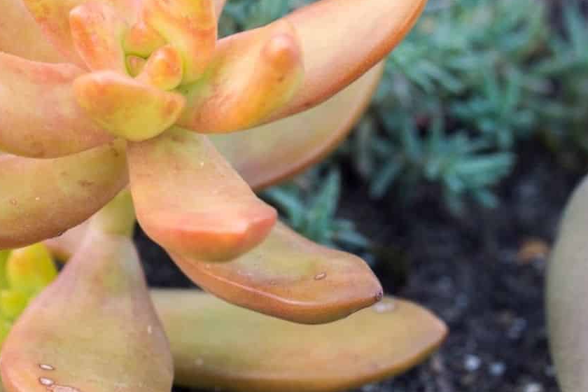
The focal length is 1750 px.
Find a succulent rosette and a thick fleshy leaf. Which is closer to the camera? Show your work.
Succulent rosette: pixel (131, 131), depth: about 24.2 cm
Thick fleshy leaf: pixel (290, 345), depth: about 27.3 cm
Depths: 24.2 < 27.3
Closer: succulent rosette
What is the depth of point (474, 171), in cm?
32.4
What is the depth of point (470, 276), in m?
0.33
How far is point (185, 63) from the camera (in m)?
0.25
